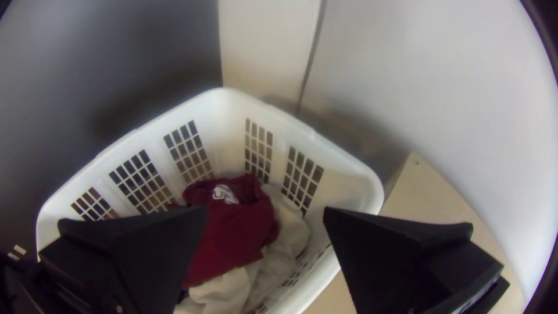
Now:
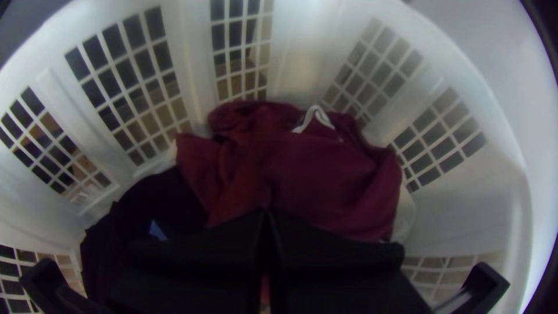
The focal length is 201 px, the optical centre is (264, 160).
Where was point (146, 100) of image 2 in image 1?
[149, 190]
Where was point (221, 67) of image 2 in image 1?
[181, 167]
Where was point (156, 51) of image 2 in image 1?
[148, 168]
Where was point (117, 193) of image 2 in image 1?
hidden
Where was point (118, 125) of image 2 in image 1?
[138, 203]
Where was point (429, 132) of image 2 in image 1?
[294, 174]
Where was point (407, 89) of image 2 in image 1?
[274, 153]
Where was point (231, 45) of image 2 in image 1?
[182, 155]
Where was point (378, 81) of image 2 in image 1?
[262, 153]
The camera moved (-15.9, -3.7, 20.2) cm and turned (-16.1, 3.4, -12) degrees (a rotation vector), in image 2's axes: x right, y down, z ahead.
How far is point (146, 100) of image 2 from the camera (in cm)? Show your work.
Same point in image 1: (149, 190)
Lens distortion: too large to triangulate
Depth by eye ≈ 19.2 cm
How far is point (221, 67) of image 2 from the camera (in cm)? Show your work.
Same point in image 1: (181, 167)
Lens distortion: too large to triangulate
Depth by eye ≈ 22.4 cm
